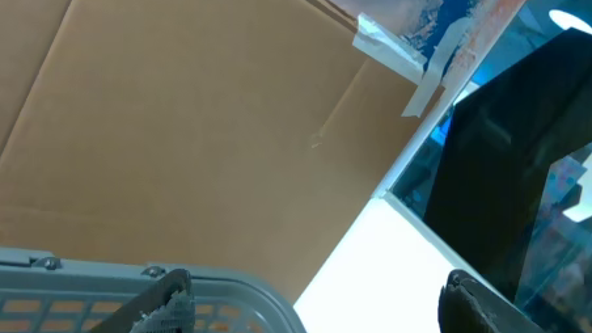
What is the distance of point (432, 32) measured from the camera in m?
0.662

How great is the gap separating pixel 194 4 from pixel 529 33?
608 millimetres

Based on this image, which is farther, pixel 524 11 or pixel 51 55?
pixel 524 11

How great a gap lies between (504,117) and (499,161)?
0.082 metres

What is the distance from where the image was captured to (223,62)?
506mm

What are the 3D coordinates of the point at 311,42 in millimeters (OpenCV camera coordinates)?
(20, -164, 553)

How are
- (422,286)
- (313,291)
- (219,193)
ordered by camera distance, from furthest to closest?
(313,291), (422,286), (219,193)

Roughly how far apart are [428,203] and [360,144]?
0.194 meters

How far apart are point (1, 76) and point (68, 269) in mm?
189

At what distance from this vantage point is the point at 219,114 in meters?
0.543

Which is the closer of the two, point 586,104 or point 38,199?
point 38,199

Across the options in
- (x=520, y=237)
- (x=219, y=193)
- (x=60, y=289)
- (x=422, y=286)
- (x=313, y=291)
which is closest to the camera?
(x=60, y=289)

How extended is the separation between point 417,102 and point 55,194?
22.07 inches

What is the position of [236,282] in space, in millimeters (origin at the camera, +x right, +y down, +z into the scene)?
(-65, 128, 481)

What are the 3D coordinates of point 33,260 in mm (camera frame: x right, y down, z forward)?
(-218, 77, 365)

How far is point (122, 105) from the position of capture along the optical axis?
47.3cm

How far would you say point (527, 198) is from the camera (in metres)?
0.691

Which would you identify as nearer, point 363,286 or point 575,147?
point 575,147

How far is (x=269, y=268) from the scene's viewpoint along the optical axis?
2.525 feet

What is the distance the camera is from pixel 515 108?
2.400 feet

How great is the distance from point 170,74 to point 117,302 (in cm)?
24.3

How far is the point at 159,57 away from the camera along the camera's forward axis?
0.463 meters

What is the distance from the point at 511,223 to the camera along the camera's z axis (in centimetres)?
69.8
